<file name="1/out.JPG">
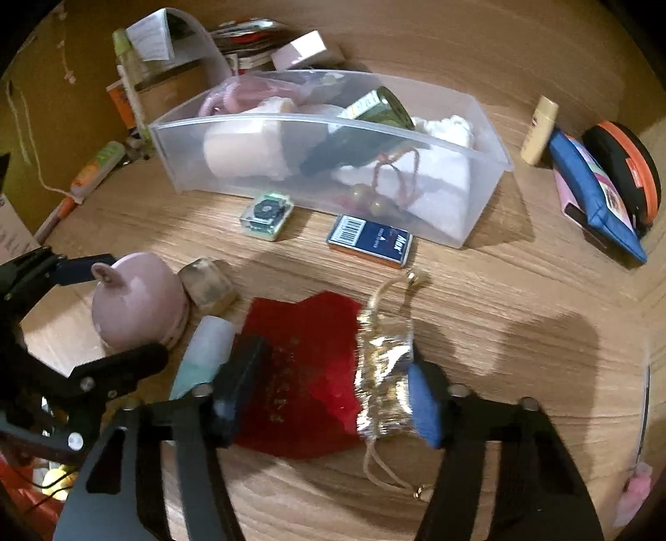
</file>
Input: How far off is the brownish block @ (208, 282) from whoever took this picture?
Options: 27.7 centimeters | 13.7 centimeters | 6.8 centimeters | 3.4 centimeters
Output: 13.7 centimeters
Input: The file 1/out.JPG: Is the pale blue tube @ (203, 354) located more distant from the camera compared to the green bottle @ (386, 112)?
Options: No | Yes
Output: No
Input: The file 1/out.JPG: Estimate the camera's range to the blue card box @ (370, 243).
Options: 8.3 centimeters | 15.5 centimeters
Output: 15.5 centimeters
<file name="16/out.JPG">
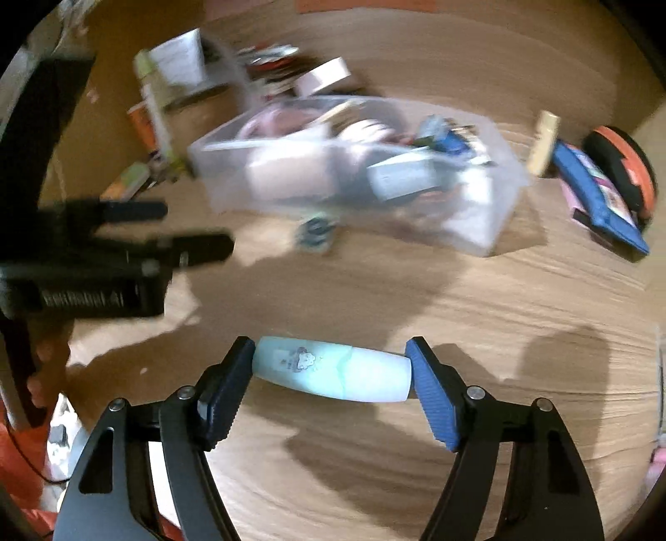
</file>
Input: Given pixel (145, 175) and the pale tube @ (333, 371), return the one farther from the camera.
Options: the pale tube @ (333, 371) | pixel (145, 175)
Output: pixel (145, 175)
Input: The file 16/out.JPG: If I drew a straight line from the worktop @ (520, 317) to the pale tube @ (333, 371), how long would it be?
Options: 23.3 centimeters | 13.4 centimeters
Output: 13.4 centimeters
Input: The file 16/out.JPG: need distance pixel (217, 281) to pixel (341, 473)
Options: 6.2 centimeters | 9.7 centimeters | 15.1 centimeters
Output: 15.1 centimeters
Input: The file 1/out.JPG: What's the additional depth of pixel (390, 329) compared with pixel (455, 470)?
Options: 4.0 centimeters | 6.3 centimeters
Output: 6.3 centimeters
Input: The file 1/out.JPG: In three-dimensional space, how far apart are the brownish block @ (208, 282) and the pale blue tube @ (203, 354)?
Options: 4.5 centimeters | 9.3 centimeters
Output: 4.5 centimeters
